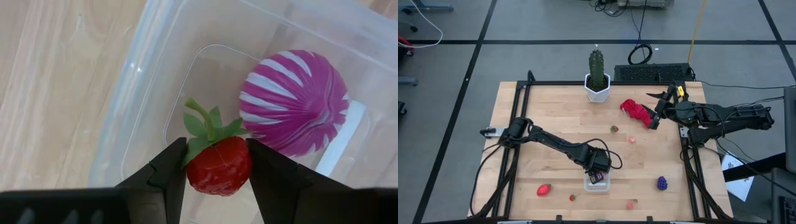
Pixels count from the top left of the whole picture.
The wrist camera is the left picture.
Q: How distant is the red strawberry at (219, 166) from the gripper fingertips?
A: Around 1.0 inches to the red strawberry at (219, 166).
